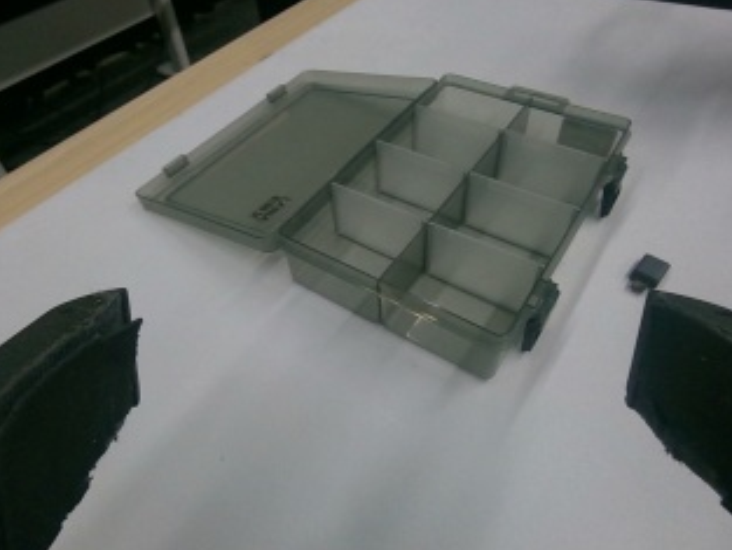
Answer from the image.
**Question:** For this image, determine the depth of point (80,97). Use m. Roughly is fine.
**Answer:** 1.81

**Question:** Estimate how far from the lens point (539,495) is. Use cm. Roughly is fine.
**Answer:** 22

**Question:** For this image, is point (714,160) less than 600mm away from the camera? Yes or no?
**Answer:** Yes.

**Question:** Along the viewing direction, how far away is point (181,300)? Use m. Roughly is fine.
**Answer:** 0.30

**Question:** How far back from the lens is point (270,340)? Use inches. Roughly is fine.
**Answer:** 11

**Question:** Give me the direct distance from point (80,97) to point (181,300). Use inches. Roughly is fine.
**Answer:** 75

